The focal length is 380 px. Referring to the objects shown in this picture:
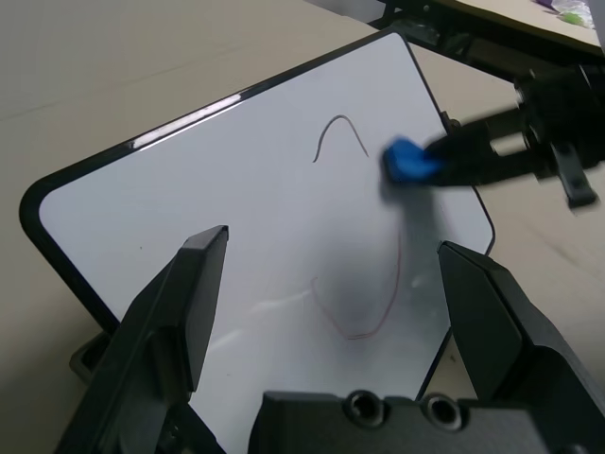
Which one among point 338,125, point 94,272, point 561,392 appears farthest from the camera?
point 338,125

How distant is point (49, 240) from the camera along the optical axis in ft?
0.360

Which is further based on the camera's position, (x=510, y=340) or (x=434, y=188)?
(x=434, y=188)

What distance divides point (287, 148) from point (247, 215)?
40 mm

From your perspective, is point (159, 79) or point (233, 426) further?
point (159, 79)

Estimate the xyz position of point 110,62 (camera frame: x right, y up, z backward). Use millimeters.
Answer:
(-180, 156, -348)

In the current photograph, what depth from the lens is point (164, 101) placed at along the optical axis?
339 mm

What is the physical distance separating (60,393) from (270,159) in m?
0.158

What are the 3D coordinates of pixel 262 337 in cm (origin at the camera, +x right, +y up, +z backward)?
(-1.7, -4.6, -15.8)

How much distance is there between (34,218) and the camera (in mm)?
108

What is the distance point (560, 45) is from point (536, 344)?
867mm

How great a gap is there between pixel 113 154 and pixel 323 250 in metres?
0.102

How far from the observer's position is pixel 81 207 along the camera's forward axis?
4.57 inches

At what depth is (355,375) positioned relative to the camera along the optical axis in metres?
0.193

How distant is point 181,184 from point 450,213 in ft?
0.663

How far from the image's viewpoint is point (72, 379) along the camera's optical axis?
0.191 metres

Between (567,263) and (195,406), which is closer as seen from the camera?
(195,406)

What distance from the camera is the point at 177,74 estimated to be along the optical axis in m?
0.363

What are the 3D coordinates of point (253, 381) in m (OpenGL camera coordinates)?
(-0.020, -0.062, -0.152)

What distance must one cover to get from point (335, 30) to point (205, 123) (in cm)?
40.1

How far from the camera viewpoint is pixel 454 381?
23.8 centimetres

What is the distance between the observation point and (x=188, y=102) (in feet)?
1.131

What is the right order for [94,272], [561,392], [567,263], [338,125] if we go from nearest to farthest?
[561,392], [94,272], [338,125], [567,263]
